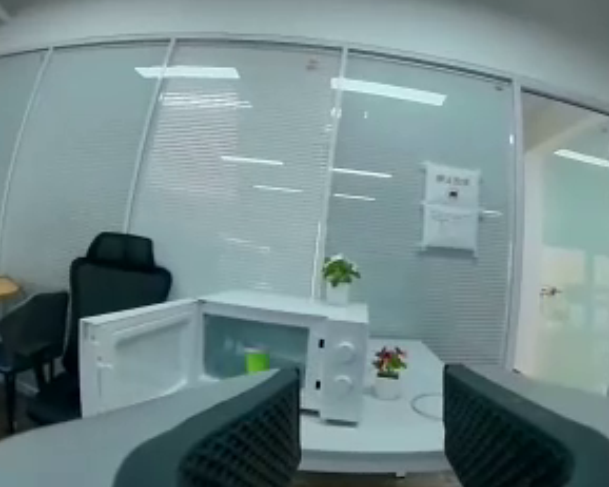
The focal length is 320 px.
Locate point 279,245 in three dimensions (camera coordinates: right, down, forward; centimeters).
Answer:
(-14.0, 1.2, 176.8)

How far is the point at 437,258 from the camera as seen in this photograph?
1.678 meters

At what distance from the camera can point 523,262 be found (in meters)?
1.624

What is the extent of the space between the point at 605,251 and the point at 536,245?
2.086 feet

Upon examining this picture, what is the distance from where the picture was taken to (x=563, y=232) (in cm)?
165.4

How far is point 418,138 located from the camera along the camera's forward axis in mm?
1723

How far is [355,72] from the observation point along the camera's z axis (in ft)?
5.840

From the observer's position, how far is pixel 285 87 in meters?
1.815

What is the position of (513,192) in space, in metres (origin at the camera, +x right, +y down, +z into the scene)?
(1.263, -0.297, 1.652)

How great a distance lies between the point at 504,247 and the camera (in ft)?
5.389

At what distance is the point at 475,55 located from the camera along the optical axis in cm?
171.9

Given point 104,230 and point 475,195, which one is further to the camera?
point 104,230

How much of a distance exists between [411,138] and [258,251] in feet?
3.624

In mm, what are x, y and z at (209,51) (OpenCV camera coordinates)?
(-662, -1227, 1878)

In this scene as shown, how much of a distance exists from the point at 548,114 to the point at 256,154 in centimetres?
201.4

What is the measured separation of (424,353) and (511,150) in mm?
1352

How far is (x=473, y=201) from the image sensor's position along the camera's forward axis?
1.666m

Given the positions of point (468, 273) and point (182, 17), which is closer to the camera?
point (468, 273)

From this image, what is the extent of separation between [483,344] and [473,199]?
34.17 inches

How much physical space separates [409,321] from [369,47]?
169.9 centimetres

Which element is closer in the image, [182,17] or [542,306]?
[542,306]
